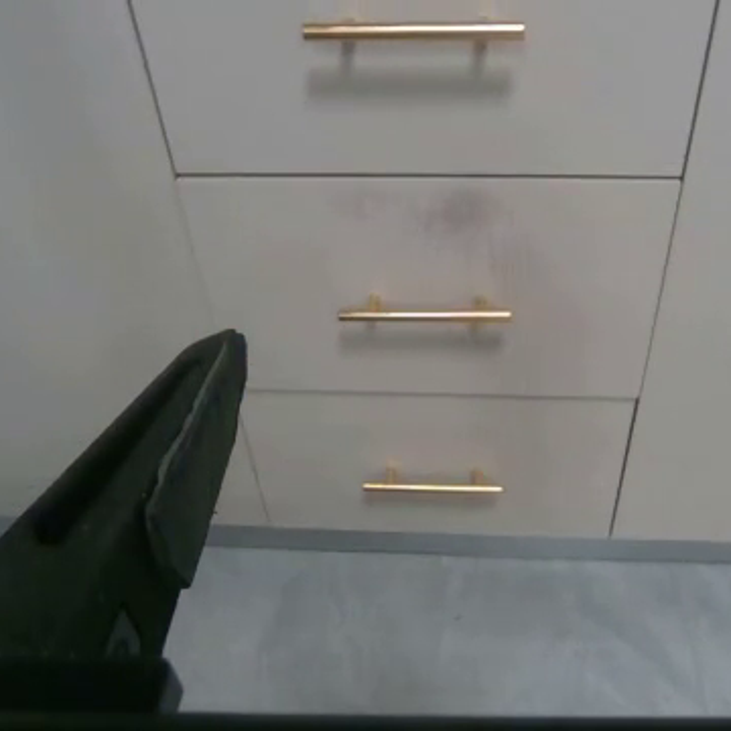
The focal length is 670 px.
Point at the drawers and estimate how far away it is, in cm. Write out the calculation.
Location: (431, 264)
Edges: (210, 285), (655, 290)
Size in pixels = √((655 − 210)² + (290 − 285)²) = 445 px
Physical size ≈ 39.9 cm
Depth = focal length × physical size / size in pixels = 670 × 39.9 / 445 = 60.1 cm
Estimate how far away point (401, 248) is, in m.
0.571
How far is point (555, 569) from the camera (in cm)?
83.1
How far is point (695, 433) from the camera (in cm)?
69.3
